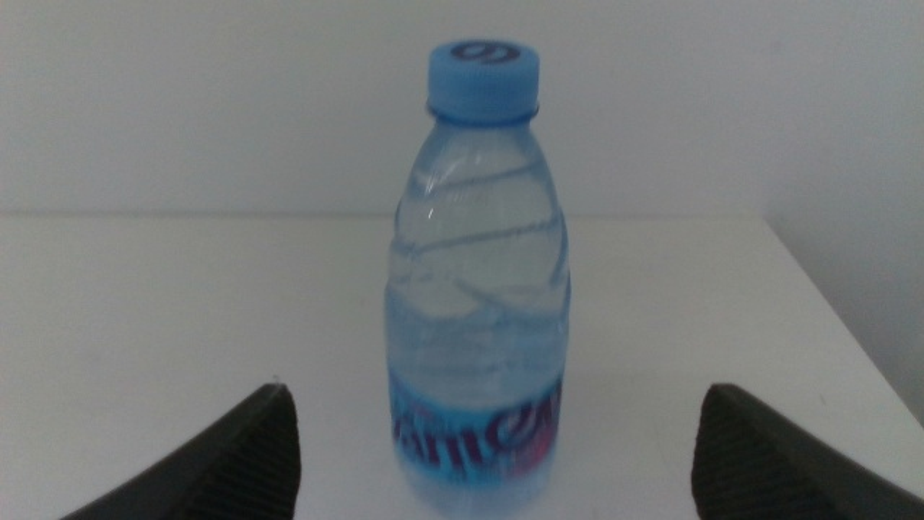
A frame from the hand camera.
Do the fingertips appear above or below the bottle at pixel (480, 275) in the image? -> Below
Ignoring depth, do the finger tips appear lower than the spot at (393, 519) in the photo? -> No
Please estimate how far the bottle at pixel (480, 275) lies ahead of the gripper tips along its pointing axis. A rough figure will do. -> About 8 centimetres
